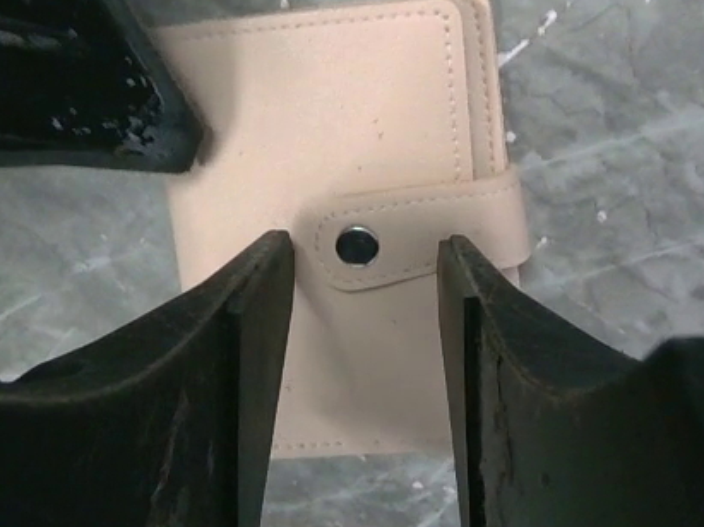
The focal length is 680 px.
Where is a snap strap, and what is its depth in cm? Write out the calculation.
Position in the image: (411, 230)
Endpoints: (310, 252), (525, 216)
Apparent size = sqrt((525 - 310)^2 + (252 - 216)^2) = 218 px
Real size: about 5.0 cm
Depth = focal length * real size / apparent size = 680 * 5.0 / 218 = 15.6 cm
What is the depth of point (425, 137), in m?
0.151
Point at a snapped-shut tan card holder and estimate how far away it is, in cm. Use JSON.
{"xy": [326, 101], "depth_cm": 15.2}
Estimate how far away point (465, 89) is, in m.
0.149
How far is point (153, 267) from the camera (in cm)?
17.5
